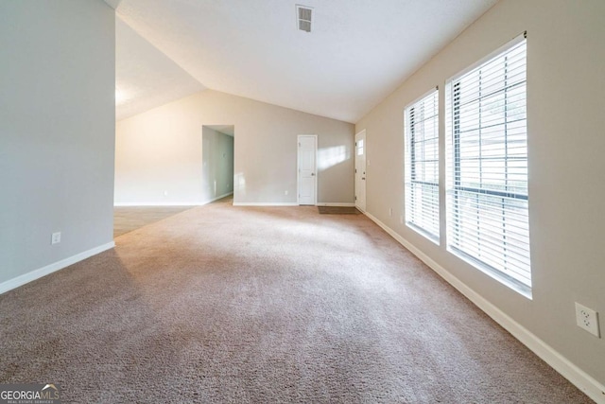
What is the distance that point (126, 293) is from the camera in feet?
6.19

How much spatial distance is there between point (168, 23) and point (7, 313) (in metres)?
3.65

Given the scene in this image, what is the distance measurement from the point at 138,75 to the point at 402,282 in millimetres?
6004

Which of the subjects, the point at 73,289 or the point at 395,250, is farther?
the point at 395,250

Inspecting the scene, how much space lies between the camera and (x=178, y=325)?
148 centimetres

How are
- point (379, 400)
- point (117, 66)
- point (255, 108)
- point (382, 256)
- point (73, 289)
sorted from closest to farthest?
point (379, 400)
point (73, 289)
point (382, 256)
point (117, 66)
point (255, 108)

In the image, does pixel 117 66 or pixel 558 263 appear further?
pixel 117 66

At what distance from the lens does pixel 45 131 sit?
2.19m

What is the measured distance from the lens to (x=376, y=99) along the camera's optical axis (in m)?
4.16

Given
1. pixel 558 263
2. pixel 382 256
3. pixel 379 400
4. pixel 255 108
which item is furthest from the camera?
pixel 255 108

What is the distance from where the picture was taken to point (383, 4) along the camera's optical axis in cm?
193

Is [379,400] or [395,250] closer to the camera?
[379,400]

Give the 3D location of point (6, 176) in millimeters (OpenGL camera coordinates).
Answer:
(-2381, 205, -1903)

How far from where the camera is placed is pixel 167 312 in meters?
1.62

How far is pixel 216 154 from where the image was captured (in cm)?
777

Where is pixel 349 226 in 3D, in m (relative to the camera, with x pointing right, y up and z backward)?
(0.85, -0.45, -4.31)

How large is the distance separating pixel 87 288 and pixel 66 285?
220 millimetres

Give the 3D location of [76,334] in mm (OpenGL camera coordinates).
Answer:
(-1325, -775, -1387)

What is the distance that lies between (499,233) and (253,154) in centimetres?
594

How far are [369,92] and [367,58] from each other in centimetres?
109

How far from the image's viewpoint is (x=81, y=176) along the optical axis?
8.44 ft

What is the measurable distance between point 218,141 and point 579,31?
801 centimetres

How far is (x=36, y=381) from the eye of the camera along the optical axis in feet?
3.46
